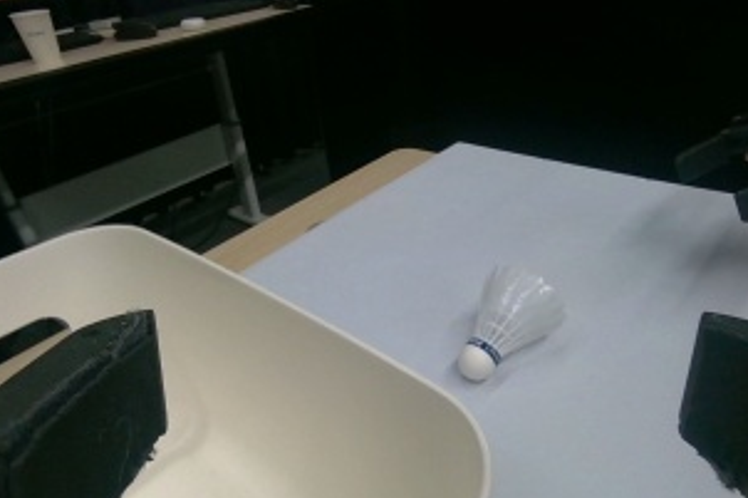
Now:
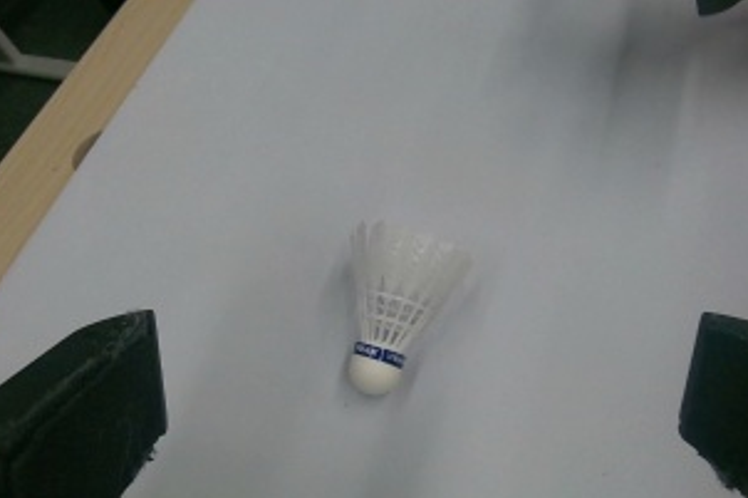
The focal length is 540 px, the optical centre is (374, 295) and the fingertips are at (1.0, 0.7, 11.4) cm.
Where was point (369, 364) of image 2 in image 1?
[475, 351]
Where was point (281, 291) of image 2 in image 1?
[423, 316]
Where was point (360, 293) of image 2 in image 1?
[481, 309]
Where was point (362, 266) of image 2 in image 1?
[488, 295]
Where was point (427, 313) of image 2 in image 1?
[525, 334]
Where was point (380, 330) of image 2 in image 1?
[488, 331]
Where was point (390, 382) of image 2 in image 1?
[485, 371]
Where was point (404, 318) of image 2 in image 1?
[508, 328]
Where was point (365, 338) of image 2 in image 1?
[477, 334]
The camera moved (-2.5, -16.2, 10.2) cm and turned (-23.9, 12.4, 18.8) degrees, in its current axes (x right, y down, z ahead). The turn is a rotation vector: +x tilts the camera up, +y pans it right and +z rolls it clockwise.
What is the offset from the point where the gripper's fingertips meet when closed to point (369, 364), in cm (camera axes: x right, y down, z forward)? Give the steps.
Match in image 1: (475, 351)
Lens distortion: small
With the camera's turn undone = (475, 351) rotated by (23.9, -12.4, -18.8) degrees = (334, 106)
Parallax in y = 106 - 364 = -258 px
Pixels from centre = 106 - 295 = -189 px
Depth = (focal length × move down - pixels from centre × move ahead) / parallax = (540 × (-16.2) - (-189) × 10.2) / (-258) = (-8748 - (-1927.8)) / (-258) = -6820.2 / (-258) = 26.4 cm
Right of the camera = (x - centre x) × depth / focal length = (369 - 374) × 26.4 / 540 = -0.2 cm
Down from the camera = (y - centre y) × depth / focal length = (364 - 295) × 26.4 / 540 = 3.4 cm
From the fingertips = (right, down, depth) - fingertips = (-0.2, 3.4, 26.4) - (1.0, 0.7, 11.4) = (-1.2, 2.7, 15.0) cm
Between the fingers? no
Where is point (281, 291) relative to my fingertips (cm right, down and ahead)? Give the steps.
Match in image 1: (423, 316)
Lens distortion: small
With the camera's turn undone = (423, 316) rotated by (23.9, -12.4, -18.8) degrees = (270, 85)
Parallax in y = 85 - 291 = -206 px
Pixels from centre = 85 - 295 = -210 px
Depth = (focal length × move down - pixels from centre × move ahead) / parallax = (540 × (-16.2) - (-210) × 10.2) / (-206) = (-8748 - (-2142)) / (-206) = -6606 / (-206) = 32.1 cm
Right of the camera = (x - centre x) × depth / focal length = (281 - 374) × 32.1 / 540 = -5.5 cm
Down from the camera = (y - centre y) × depth / focal length = (291 - 295) × 32.1 / 540 = -0.2 cm
From the fingertips = (right, down, depth) - fingertips = (-5.5, -0.2, 32.1) - (1.0, 0.7, 11.4) = (-6.5, -0.9, 20.7) cm
Between the fingers? no
